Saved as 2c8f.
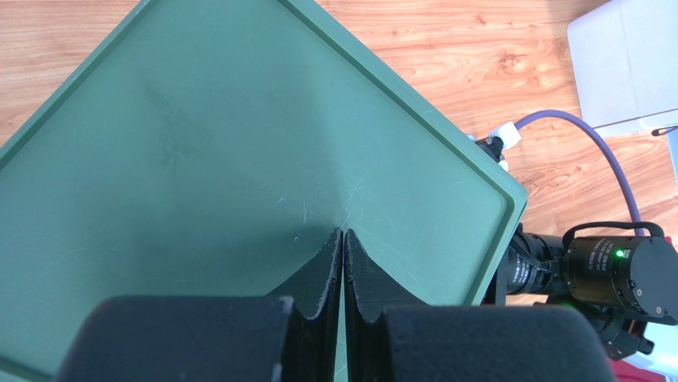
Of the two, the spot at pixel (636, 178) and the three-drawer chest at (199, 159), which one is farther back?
spot at pixel (636, 178)
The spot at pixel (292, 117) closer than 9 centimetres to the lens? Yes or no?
No.
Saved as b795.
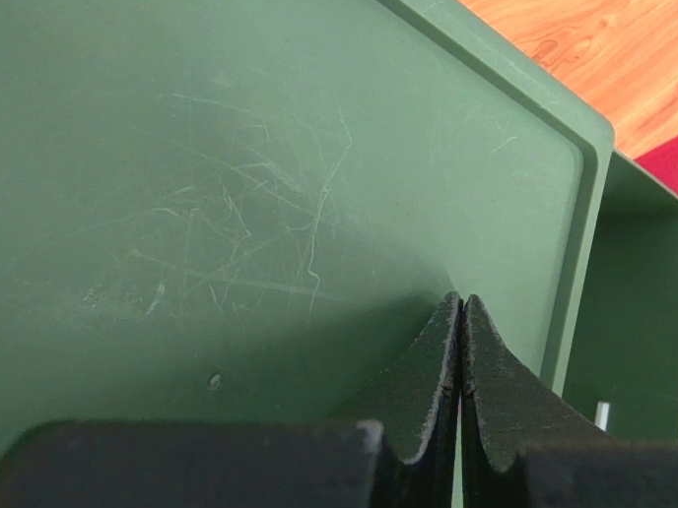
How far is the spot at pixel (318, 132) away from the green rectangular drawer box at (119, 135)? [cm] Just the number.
3.9
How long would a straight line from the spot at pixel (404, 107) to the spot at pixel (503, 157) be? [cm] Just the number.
3.5
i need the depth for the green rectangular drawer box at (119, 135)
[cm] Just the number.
11.6
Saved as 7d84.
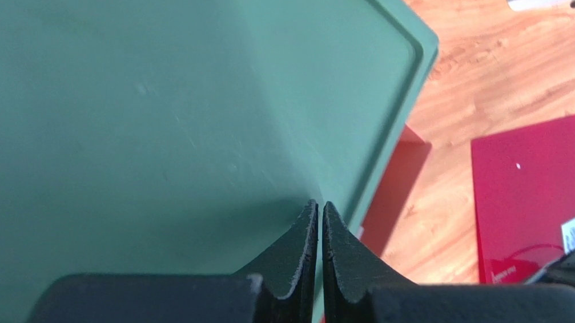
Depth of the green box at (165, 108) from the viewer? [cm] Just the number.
12.9
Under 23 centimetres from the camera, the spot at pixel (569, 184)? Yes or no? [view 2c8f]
No.
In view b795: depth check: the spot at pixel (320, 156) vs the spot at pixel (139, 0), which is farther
spot at pixel (320, 156)
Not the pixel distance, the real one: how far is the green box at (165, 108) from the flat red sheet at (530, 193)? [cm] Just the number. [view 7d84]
63.7
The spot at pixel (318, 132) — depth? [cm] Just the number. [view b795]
13.7
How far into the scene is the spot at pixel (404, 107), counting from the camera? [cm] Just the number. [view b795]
14.9
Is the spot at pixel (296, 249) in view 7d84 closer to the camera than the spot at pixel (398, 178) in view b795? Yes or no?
Yes.
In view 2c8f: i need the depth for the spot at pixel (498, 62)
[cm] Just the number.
49.0
